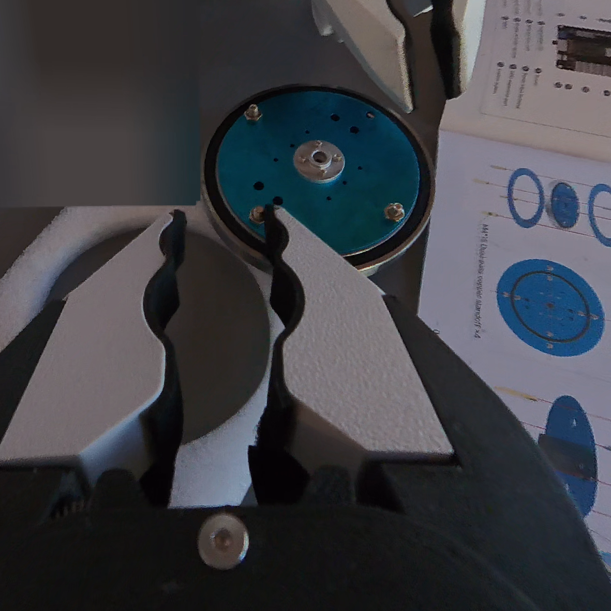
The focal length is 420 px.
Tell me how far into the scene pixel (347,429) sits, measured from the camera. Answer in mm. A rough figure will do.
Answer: Around 72 mm.
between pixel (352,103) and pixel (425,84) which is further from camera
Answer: Pixel (425,84).
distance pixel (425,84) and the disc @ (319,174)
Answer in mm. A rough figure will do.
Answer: Around 106 mm.
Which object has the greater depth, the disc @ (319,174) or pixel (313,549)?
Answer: The disc @ (319,174).
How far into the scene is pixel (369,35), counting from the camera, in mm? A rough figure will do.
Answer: Around 143 mm.
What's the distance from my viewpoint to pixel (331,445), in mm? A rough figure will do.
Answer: Around 71 mm.
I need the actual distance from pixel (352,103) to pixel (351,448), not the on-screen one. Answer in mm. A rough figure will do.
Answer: Around 156 mm.
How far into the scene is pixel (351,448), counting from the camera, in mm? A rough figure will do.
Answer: Around 70 mm.
